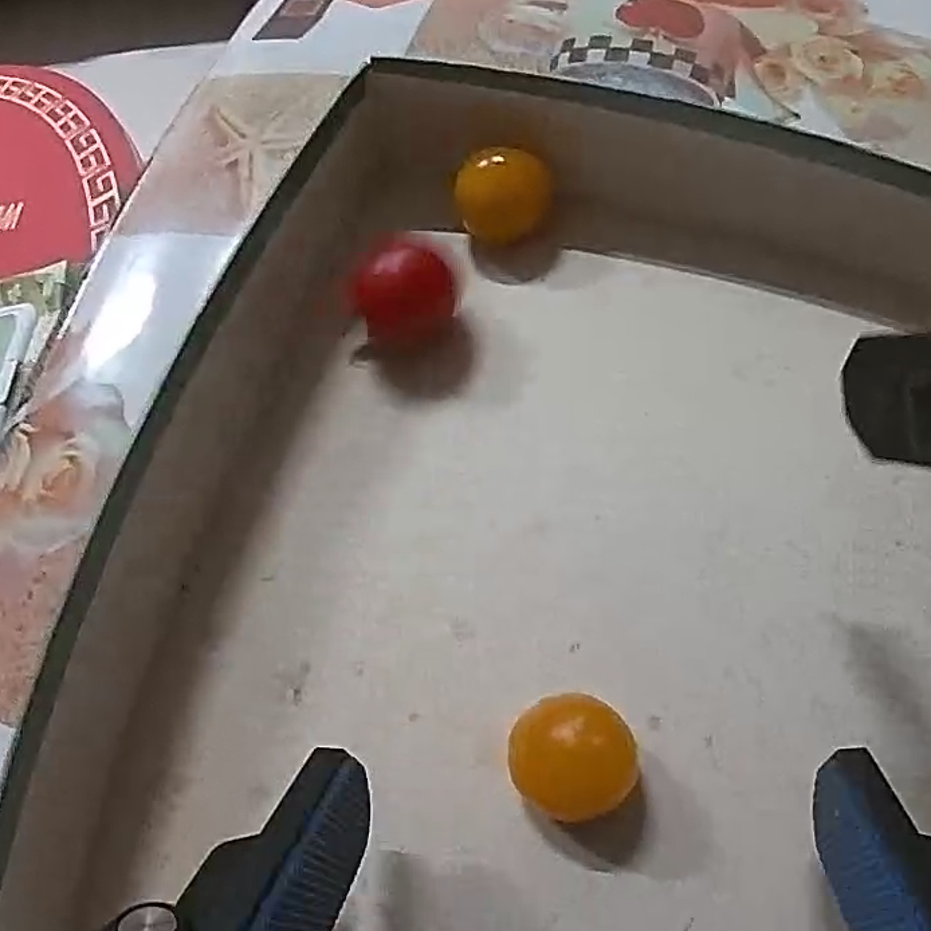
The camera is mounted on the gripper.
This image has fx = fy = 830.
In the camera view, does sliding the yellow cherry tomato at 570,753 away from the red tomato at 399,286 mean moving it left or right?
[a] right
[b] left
a
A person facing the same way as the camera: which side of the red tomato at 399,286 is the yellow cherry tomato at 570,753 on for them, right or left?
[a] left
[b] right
b
